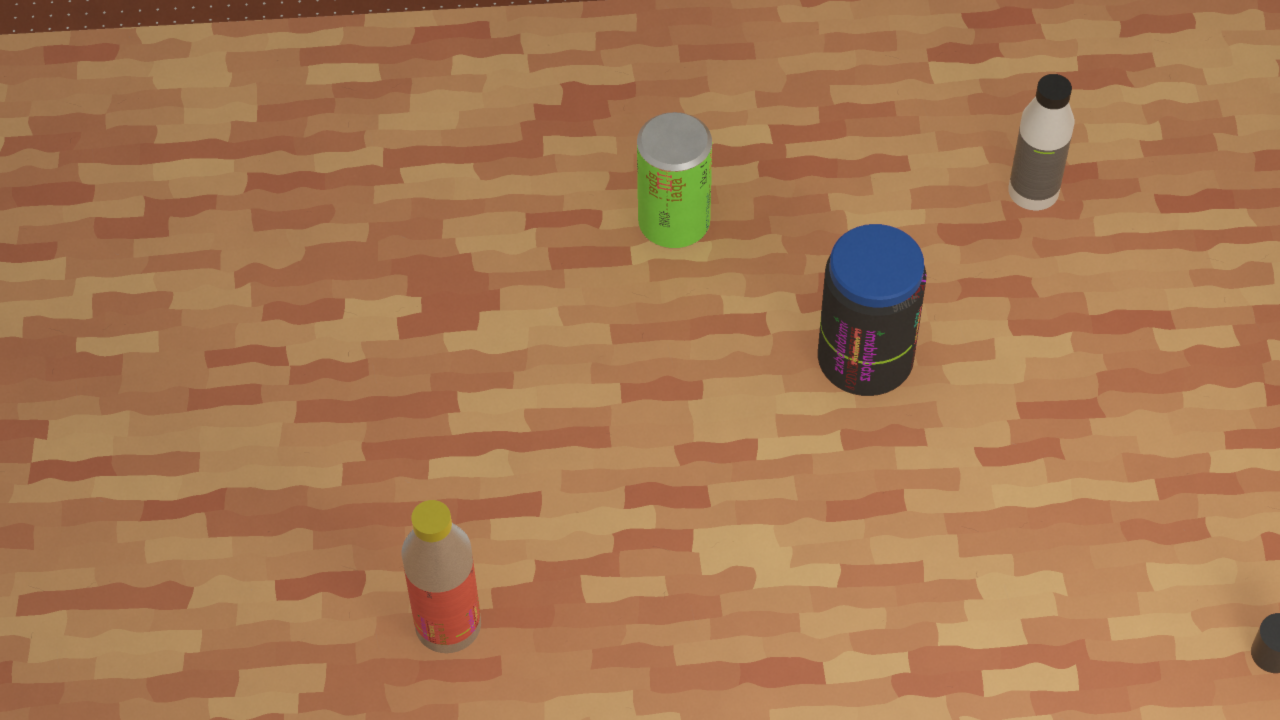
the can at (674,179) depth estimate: 2.14 metres
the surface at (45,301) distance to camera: 2.20 metres
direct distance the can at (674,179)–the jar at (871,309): 0.23 metres
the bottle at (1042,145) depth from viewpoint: 2.17 metres
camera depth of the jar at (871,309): 2.03 metres
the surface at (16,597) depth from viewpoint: 2.04 metres
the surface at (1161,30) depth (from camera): 2.37 metres
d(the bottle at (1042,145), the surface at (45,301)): 0.90 metres
